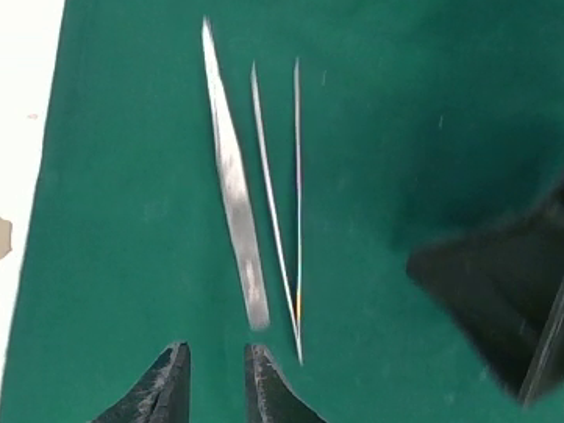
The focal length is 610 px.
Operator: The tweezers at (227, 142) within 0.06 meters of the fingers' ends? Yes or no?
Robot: No.
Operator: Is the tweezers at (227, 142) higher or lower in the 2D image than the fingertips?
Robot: Higher.
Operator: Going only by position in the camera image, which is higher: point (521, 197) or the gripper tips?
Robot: Point (521, 197).
